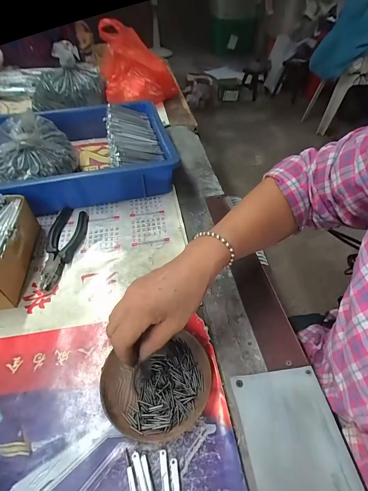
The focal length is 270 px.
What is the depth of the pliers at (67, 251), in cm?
44.2
